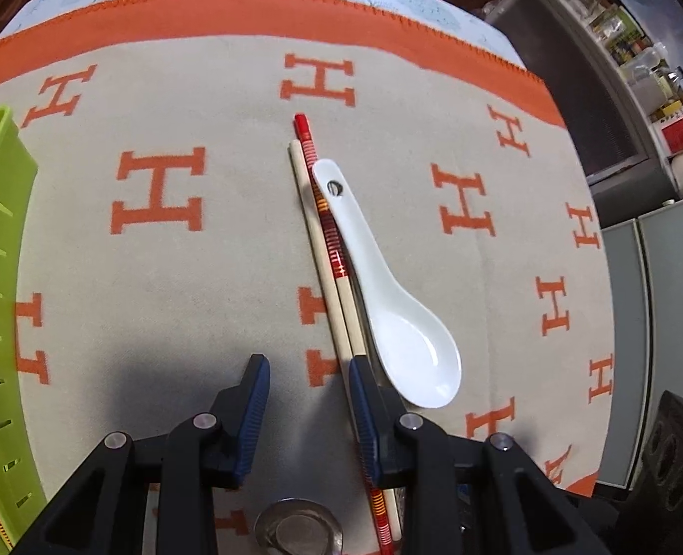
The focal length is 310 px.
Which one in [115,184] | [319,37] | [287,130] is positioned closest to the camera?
[115,184]

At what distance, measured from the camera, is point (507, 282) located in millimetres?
182

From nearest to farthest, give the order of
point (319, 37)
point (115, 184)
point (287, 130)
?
1. point (115, 184)
2. point (287, 130)
3. point (319, 37)

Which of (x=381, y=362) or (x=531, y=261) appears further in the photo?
(x=531, y=261)

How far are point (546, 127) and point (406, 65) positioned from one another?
186 mm

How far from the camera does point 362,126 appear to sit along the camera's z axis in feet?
0.538

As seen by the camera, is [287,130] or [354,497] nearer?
[354,497]

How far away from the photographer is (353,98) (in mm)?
166

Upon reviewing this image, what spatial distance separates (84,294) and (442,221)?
191 millimetres

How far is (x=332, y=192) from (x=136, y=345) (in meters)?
0.109

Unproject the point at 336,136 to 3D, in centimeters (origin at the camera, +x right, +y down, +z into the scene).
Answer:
(-0.1, -7.8, 15.7)

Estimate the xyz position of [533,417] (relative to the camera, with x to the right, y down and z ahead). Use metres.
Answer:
(0.142, 0.100, 0.175)

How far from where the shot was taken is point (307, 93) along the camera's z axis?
156 mm

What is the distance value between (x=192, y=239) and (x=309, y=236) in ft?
0.176

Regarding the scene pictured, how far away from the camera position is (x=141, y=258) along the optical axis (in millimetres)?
115

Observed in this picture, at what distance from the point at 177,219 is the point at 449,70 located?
24.3cm

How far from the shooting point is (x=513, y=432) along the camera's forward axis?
16.6cm

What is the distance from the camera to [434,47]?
21.1 cm

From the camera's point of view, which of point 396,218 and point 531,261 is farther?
point 531,261

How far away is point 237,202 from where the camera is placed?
13.3 cm

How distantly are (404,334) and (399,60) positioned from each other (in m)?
0.199

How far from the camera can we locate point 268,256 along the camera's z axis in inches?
5.28

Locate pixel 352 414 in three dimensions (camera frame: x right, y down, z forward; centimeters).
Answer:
(0.6, 6.3, 13.1)
